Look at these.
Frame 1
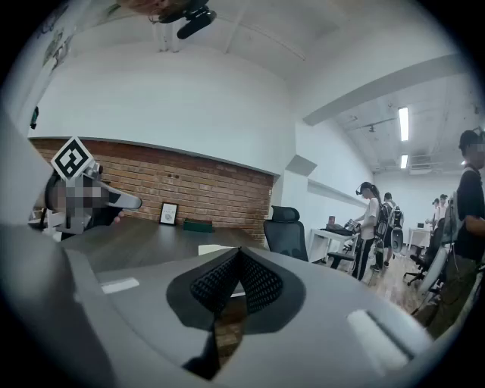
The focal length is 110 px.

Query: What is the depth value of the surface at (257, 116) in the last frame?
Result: Approximately 113.5 centimeters.
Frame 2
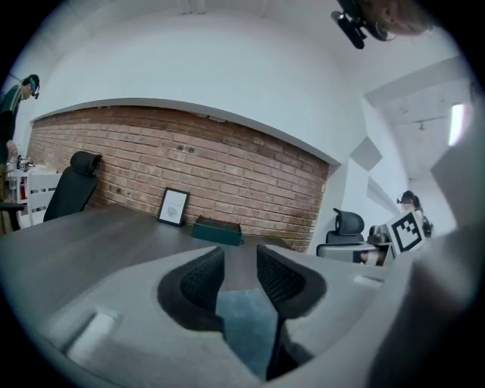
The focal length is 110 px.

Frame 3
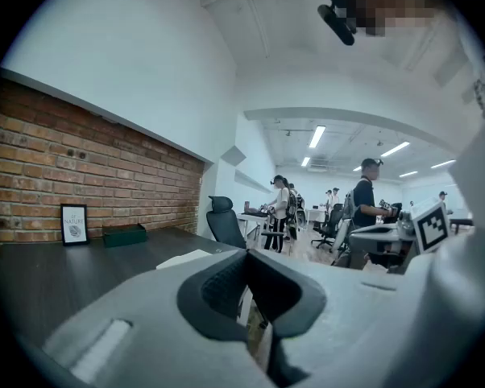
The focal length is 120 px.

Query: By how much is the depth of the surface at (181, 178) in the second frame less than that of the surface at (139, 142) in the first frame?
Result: 9.8 centimeters.
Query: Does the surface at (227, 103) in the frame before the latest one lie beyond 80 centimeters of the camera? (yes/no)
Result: No.
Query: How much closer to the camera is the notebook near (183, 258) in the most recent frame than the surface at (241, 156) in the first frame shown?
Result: 58.3 centimeters.
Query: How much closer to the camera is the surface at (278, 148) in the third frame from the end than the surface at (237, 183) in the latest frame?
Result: 104.9 centimeters.
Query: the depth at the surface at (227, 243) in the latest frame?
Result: Approximately 102.2 centimeters.
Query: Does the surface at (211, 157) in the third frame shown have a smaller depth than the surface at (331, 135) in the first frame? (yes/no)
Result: Yes.
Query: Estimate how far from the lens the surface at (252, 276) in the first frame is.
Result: Approximately 8.3 centimeters.
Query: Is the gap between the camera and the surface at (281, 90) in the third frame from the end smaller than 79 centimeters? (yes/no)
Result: No.
